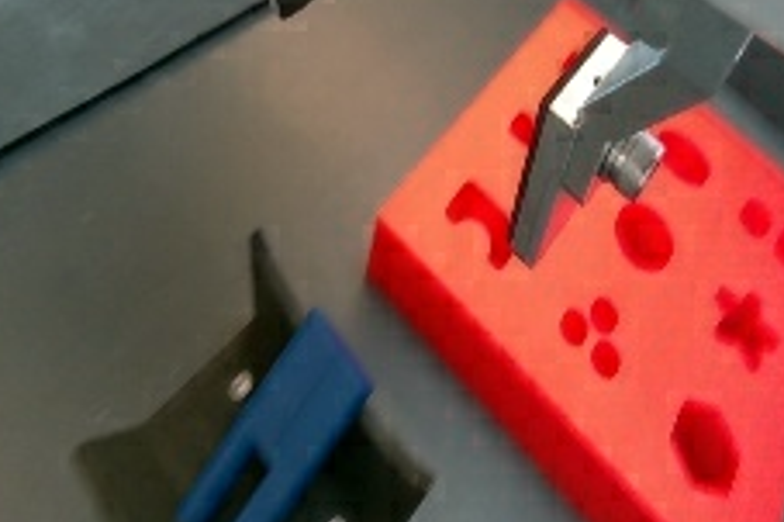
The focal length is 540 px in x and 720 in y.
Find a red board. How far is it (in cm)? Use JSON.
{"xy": [640, 309], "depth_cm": 30.4}
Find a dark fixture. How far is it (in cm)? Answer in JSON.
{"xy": [153, 464], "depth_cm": 26.5}
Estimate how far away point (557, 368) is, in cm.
28.0
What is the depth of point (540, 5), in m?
0.494
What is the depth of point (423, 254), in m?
0.298
